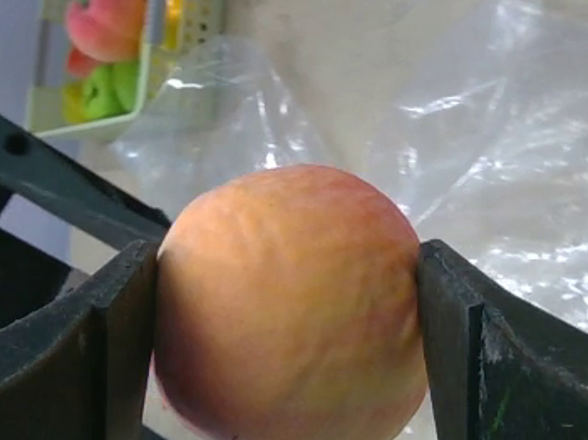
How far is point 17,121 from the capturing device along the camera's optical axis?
829mm

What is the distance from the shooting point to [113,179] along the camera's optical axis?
0.769 m

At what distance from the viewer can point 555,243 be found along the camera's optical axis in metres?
0.350

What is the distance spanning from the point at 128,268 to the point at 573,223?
28.3cm

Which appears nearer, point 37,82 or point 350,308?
point 350,308

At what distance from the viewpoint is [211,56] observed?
0.525m

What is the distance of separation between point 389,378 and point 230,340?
0.110ft

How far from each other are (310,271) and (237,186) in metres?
0.030

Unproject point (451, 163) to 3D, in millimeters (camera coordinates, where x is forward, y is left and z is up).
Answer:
(404, -97, 35)

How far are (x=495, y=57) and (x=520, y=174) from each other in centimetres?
7.3

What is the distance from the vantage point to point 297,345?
128mm

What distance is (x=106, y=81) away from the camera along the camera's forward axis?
0.657 meters

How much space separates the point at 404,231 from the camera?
0.486 ft

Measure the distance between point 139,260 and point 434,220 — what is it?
0.307 metres

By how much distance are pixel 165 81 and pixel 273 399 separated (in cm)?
47.4

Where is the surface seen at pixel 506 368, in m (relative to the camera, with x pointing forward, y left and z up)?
(0.084, -0.027, -0.019)

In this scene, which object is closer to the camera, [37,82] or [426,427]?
[426,427]

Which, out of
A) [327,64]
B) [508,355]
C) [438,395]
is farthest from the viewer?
[327,64]

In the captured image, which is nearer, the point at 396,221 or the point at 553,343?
the point at 553,343

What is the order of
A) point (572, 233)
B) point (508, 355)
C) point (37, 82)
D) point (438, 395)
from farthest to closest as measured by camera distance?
point (37, 82) → point (572, 233) → point (438, 395) → point (508, 355)

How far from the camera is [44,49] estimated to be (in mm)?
770

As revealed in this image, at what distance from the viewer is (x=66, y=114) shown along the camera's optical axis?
743mm

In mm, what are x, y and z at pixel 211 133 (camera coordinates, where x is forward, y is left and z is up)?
(592, 74, 79)
